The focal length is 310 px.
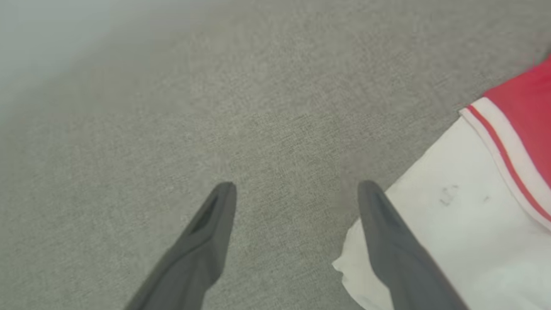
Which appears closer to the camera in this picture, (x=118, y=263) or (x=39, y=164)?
(x=118, y=263)

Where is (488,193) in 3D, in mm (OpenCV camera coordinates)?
(126, 22, 170)

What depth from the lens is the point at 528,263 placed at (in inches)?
5.85

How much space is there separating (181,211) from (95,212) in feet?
0.227

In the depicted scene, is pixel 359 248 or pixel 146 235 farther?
pixel 146 235

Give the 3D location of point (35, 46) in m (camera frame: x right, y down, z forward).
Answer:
(-0.291, -0.131, 0.400)

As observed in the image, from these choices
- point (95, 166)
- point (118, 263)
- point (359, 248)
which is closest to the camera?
point (359, 248)

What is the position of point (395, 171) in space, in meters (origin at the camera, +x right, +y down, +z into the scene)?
(0.075, 0.010, 0.188)

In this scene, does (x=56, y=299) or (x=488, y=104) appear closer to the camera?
(x=488, y=104)

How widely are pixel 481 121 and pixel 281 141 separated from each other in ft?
0.427

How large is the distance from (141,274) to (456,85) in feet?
0.802

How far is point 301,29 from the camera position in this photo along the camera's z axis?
24.5 centimetres

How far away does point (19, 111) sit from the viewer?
300 mm

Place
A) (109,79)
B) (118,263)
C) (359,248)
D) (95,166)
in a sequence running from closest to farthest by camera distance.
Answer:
(359,248) < (118,263) < (95,166) < (109,79)

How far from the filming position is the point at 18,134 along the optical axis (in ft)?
0.947

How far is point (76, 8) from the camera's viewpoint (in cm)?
37.7

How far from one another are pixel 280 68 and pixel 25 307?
25.3 cm

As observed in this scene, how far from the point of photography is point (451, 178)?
0.177 meters

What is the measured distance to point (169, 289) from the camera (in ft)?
0.228

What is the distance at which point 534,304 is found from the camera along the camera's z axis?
0.146 metres

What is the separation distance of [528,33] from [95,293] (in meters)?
0.346

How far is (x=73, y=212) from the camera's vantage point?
9.46 inches

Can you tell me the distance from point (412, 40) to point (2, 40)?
1.468ft
